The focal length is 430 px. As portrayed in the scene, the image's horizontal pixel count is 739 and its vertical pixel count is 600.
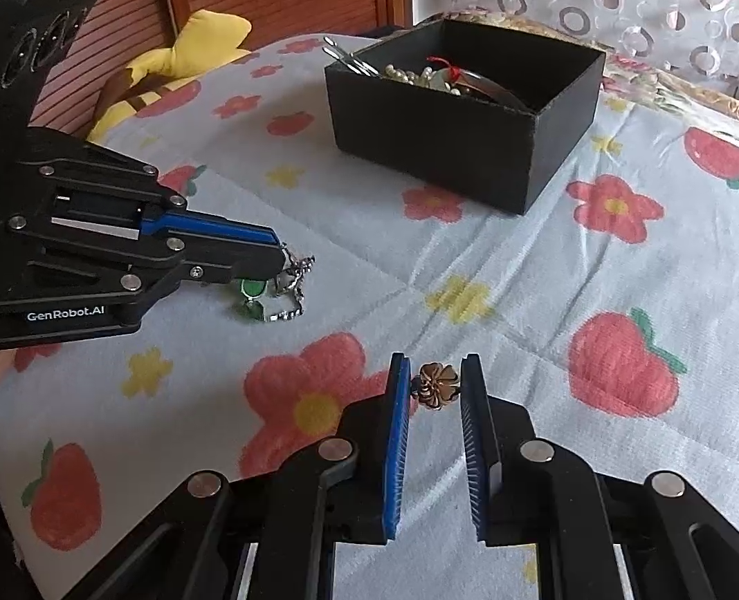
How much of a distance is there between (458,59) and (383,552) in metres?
0.31

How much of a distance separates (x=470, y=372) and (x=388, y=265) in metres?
0.09

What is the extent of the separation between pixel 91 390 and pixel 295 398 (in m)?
0.10

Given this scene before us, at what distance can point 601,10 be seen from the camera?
4.533ft

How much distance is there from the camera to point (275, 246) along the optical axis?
17.0cm

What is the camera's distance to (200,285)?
19.7 cm

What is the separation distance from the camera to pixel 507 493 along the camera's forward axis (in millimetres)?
72

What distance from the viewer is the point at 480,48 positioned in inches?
10.12

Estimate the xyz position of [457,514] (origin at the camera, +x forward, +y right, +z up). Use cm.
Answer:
(12.0, 2.5, -6.8)

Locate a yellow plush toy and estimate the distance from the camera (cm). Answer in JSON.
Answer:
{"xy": [189, 53], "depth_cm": 59.7}

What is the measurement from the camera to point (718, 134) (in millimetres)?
701

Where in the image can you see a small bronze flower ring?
(436, 385)

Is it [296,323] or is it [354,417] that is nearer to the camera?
[354,417]

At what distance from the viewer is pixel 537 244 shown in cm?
18.6

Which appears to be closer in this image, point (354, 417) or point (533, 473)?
point (533, 473)

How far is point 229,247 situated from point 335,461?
105mm

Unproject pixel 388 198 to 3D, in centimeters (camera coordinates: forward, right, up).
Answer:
(21.9, 0.9, 5.3)

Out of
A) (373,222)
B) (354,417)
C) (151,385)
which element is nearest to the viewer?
(354,417)

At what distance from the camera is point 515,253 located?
7.25 inches
